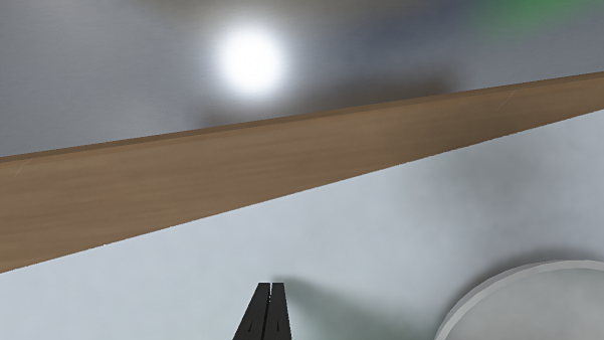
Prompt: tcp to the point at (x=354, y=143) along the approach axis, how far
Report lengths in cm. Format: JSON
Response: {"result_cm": 1.0}

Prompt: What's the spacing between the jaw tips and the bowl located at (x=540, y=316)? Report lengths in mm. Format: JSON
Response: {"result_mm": 111}

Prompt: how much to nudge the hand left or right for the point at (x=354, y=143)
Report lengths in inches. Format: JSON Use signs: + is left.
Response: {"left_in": -1.2}

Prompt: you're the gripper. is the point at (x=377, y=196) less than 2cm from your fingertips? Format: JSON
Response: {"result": false}

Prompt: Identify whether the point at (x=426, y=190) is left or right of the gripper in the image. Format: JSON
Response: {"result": "right"}

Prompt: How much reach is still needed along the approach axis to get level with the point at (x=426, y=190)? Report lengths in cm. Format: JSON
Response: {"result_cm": 0.8}

